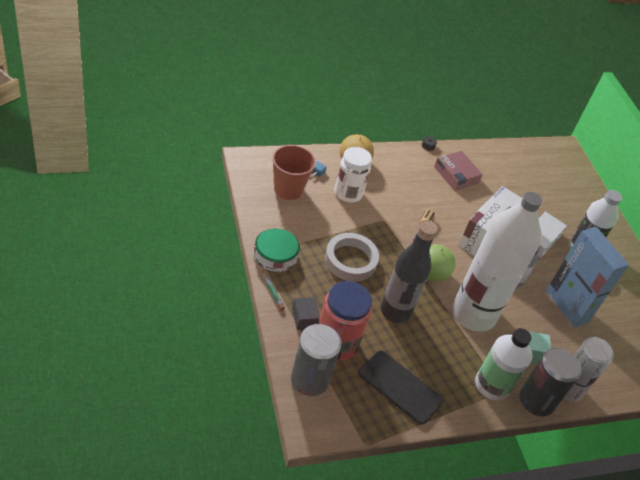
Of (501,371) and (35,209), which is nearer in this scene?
(501,371)

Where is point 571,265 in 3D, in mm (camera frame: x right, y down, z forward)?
(468, 47, 1511)

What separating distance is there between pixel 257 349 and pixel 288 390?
1024mm

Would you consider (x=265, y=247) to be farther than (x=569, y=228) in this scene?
No

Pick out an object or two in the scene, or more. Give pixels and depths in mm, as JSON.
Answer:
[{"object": "cup", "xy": [294, 164], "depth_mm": 1658}, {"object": "can", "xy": [276, 249], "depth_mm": 1508}]

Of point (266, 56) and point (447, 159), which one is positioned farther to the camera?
point (266, 56)

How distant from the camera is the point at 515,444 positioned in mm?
2300

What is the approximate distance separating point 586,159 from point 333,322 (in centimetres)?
87.6

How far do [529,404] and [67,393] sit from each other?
1311mm

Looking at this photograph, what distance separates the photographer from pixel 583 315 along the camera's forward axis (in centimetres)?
151.6

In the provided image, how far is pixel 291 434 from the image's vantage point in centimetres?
130.4

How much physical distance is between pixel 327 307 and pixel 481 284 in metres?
0.283

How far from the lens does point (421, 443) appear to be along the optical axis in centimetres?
133.8

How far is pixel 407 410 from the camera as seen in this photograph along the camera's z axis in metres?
1.357

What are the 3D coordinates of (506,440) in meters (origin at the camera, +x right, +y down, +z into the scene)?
(0.529, 0.569, 2.304)

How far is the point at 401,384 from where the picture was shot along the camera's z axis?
138.9 cm

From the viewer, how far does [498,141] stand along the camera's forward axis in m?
1.879

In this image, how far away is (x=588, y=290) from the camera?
148.5cm
